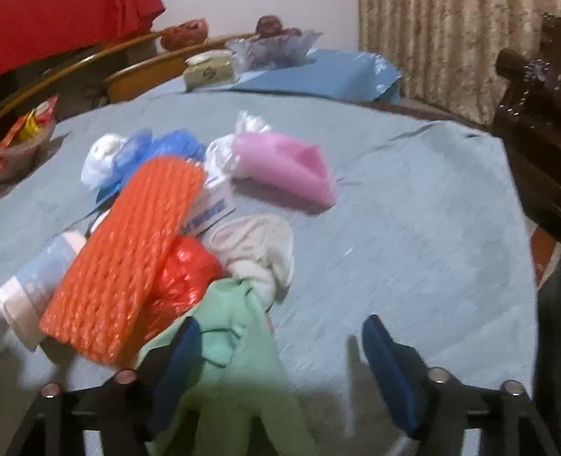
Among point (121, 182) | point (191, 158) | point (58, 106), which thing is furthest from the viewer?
point (58, 106)

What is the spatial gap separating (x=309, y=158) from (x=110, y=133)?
0.446m

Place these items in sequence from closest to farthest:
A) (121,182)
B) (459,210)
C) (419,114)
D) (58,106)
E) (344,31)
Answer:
1. (459,210)
2. (121,182)
3. (419,114)
4. (58,106)
5. (344,31)

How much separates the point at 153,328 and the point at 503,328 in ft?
0.597

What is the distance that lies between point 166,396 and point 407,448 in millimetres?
98

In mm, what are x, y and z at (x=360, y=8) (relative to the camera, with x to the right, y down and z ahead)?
(674, -1912, 1824)

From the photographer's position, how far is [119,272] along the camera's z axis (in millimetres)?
117

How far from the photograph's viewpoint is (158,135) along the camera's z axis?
377 millimetres

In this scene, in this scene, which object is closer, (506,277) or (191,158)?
(506,277)

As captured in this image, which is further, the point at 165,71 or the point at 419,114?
the point at 165,71

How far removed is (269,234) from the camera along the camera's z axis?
0.466 ft

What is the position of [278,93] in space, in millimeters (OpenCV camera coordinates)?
(-4, -242, 468)

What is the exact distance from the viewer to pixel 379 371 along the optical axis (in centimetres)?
8.6

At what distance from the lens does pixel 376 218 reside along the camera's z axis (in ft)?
0.634

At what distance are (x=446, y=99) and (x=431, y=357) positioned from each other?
7.288ft

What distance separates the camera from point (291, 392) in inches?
3.77

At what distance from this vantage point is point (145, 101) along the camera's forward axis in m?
0.557

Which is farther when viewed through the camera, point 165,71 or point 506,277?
point 165,71

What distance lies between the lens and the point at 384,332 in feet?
0.312

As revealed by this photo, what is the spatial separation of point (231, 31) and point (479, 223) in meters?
1.905

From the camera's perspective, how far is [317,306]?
0.148 m

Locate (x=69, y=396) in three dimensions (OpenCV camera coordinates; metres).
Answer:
(-0.067, 0.051, 0.058)

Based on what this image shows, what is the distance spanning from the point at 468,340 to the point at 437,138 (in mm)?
232
